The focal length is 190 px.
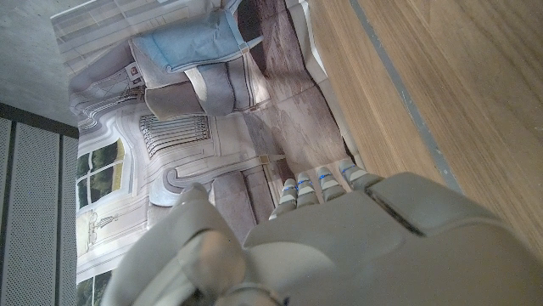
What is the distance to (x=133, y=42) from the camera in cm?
63.6

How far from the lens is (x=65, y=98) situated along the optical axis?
1070 millimetres

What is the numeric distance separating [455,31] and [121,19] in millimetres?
955

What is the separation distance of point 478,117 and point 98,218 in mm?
779

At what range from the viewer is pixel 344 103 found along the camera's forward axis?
1.598 ft

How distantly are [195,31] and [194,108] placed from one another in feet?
0.693

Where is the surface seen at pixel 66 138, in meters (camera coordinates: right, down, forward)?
(-1.332, -0.140, 1.218)

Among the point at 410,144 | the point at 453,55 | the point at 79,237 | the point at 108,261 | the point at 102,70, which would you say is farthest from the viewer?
the point at 102,70

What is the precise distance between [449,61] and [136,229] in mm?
632

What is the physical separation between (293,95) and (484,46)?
0.462 metres

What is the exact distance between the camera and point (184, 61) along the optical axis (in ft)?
1.979

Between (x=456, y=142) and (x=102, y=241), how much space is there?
0.742 m

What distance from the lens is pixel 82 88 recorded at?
2.213 ft

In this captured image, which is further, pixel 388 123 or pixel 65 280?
pixel 65 280

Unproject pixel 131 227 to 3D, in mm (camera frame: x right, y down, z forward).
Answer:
(-357, 151, 479)

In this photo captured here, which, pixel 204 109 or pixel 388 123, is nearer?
pixel 388 123

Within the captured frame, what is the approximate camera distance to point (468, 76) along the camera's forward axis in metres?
0.160

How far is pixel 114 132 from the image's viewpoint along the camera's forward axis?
1.931 feet

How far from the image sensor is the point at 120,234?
0.484 meters

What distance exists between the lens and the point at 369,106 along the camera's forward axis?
1.179 feet

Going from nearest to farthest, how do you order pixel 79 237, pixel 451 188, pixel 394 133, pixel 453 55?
pixel 453 55
pixel 451 188
pixel 394 133
pixel 79 237

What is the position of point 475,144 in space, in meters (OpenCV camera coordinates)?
(0.187, -0.016, 0.173)

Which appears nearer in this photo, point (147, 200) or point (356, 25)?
point (356, 25)
